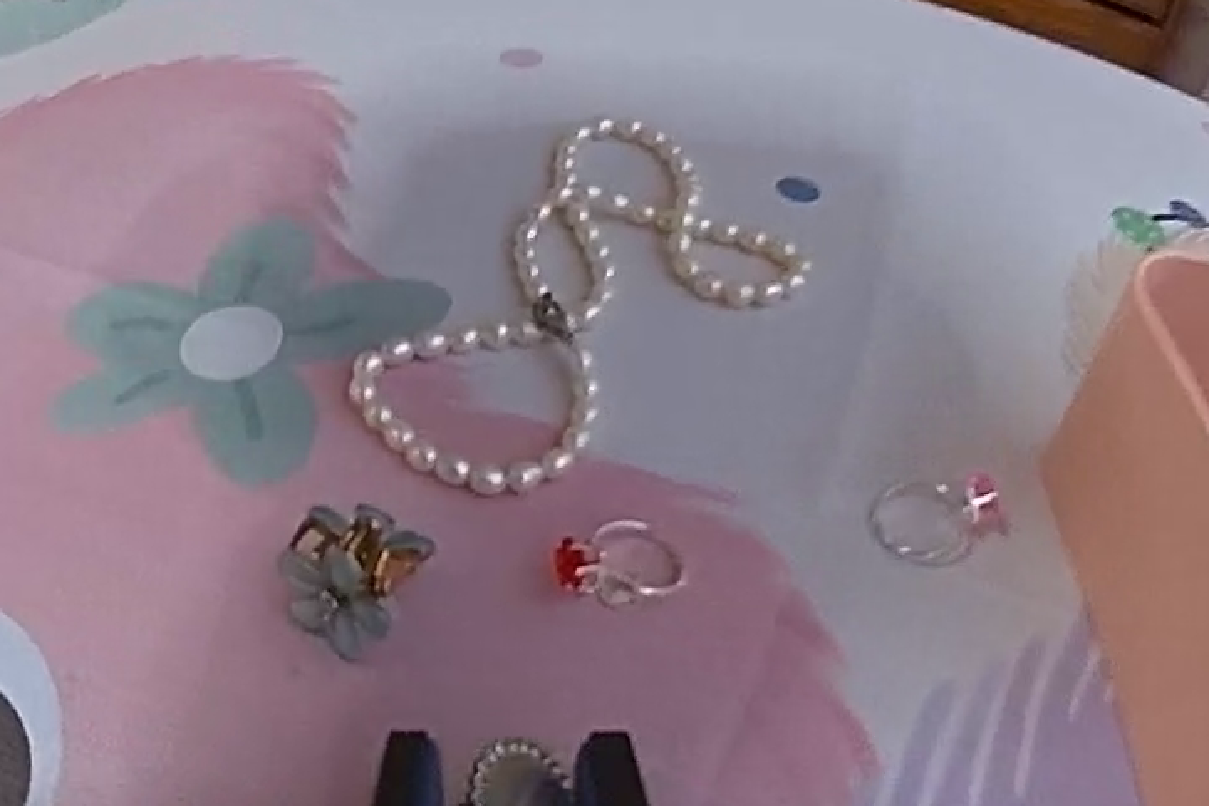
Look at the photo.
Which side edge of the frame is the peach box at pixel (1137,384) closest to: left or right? right
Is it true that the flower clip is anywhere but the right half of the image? yes
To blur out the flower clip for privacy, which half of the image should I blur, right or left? left
